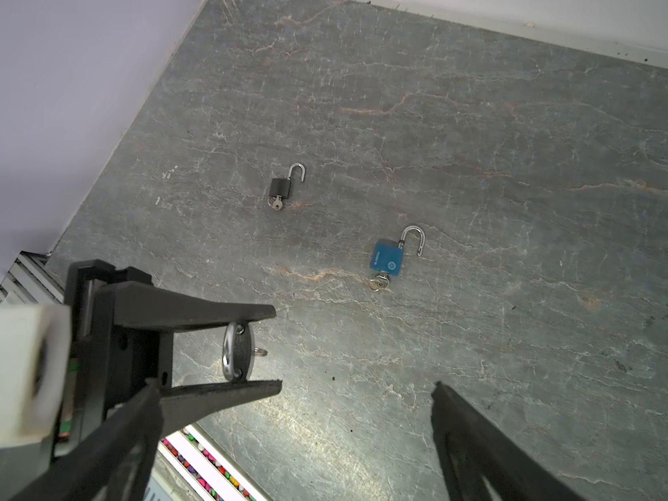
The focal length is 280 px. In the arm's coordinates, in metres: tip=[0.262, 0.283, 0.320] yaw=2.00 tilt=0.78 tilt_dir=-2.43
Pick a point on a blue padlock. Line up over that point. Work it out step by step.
Blue padlock: at (389, 258)
Spot straight below the gripper: (352, 343)
Offset right in the picture ~ 0.056 m
Offset up in the picture ~ 0.104 m
Picture right, in the arm's axes = (cos(yaw), sin(yaw)) = (cos(2.00), sin(2.00)) = (-0.416, 0.909)
Picture up, in the arm's axes = (-sin(yaw), cos(yaw)) = (-0.909, -0.416)
Move = offset right * picture right + offset up * picture up = 0.056 * (-0.416, 0.909) + 0.104 * (-0.909, -0.416) = (-0.118, 0.008) m
New position = tip + move = (0.262, 0.283) + (-0.118, 0.008) = (0.144, 0.291) m
Length of the move = sqrt((-0.118)**2 + 0.008**2) = 0.118 m
Lined up before moving (within 0.02 m)? 0.118 >= 0.02, so no
